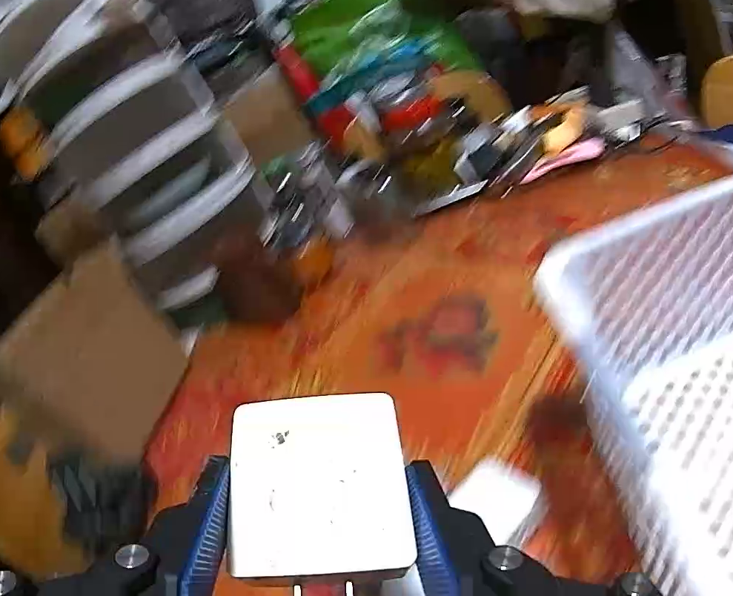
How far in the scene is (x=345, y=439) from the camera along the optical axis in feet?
0.365

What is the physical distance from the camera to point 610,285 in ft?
0.833

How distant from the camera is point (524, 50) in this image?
104.6cm

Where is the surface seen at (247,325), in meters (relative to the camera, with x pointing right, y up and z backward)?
(-0.167, -0.036, -0.623)

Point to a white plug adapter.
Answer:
(319, 486)

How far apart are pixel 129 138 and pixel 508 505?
23.73 inches

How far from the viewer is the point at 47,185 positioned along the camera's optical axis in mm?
998

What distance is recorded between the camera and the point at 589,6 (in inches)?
25.85

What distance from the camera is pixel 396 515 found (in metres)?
0.098

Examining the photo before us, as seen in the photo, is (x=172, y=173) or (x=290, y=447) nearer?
(x=290, y=447)

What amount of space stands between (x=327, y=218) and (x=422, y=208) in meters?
0.147

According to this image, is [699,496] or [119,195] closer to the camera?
[699,496]

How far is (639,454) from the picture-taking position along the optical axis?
12.7cm

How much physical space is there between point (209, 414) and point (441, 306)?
0.940 ft

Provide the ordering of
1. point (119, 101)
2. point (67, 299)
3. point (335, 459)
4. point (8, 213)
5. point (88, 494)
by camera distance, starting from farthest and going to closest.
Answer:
point (8, 213) → point (119, 101) → point (67, 299) → point (88, 494) → point (335, 459)

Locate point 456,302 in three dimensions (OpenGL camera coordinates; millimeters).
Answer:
(91, -3, -457)

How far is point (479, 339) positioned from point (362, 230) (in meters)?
0.349

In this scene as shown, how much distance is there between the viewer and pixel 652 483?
11.6 cm
